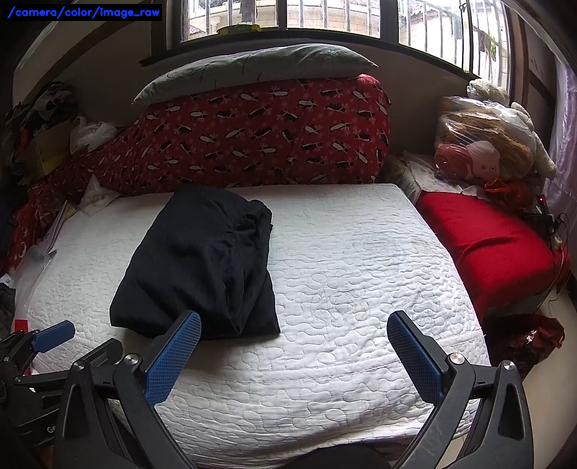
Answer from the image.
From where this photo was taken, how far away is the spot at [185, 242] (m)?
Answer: 0.288 meters
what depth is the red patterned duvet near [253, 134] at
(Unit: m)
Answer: 0.543 meters
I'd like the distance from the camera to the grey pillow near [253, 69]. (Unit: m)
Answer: 0.412 meters
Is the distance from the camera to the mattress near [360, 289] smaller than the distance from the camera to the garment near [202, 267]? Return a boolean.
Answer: False
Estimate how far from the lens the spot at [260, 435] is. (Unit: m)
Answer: 0.187 meters
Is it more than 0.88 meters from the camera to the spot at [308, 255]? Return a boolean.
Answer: False
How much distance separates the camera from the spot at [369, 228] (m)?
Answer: 0.417 meters
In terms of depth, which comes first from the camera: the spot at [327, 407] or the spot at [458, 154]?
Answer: The spot at [327, 407]
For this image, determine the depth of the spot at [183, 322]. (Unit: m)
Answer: 0.093 meters
